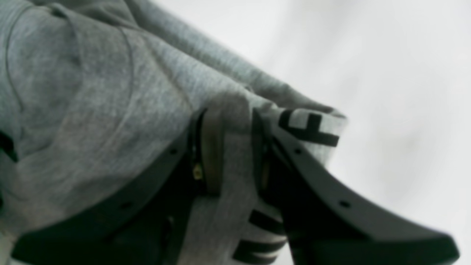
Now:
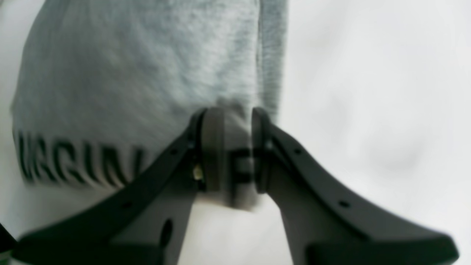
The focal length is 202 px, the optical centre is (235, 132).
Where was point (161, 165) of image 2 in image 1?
on the gripper
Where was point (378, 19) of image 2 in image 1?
[283, 78]
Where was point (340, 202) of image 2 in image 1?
on the gripper
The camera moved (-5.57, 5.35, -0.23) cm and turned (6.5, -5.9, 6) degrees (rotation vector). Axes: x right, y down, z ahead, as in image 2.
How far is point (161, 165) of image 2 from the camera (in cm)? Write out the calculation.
Match in image 1: it moves with the camera, so can't triangulate
Estimated depth ~ 7.3 cm
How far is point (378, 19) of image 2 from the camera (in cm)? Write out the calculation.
Match in image 1: (283, 78)
Lens distortion: small
Without the rotation = (283, 78) rotated by (-6.5, 5.9, -6) degrees = (299, 95)
Parallax in x = 299 - 378 = -79 px
Pixels from centre = 299 - 235 = 64 px
Depth = (focal length * move right - pixels from centre * move ahead) / parallax = (202 * (-5.57) - 64 * (-0.23)) / (-79) = (-1125.14 - (-14.72)) / (-79) = -1110.42 / (-79) = 14.1 cm
